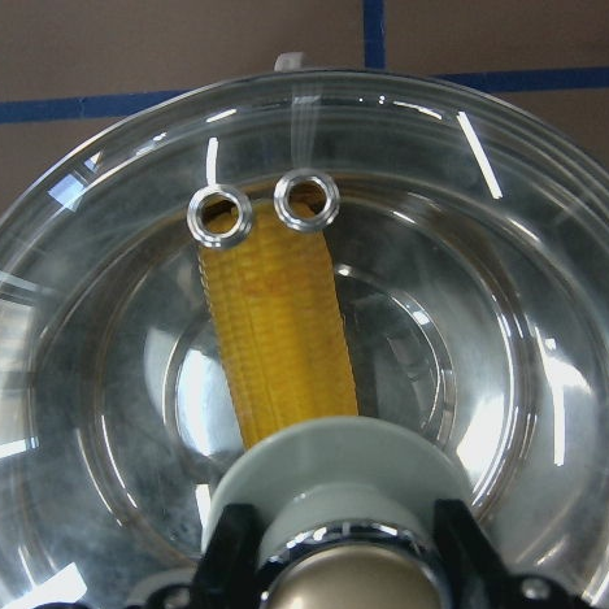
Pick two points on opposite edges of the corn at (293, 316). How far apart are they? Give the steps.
Physical size ≈ 4.9 cm
Edges: (216, 335), (339, 305)
Apparent size = √((339 - 216)² + (335 - 305)²) = 127 px
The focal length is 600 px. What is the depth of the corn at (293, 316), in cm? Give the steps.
Distance = focal length · physical size / apparent size = 600 · 4.9 / 127 = 23.1 cm
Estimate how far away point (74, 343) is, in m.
0.205
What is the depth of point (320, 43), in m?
0.287
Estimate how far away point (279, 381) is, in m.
0.222
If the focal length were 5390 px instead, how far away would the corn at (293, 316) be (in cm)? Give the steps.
Distance = focal length · physical size / apparent size = 5390 · 4.9 / 127 = 208.0 cm
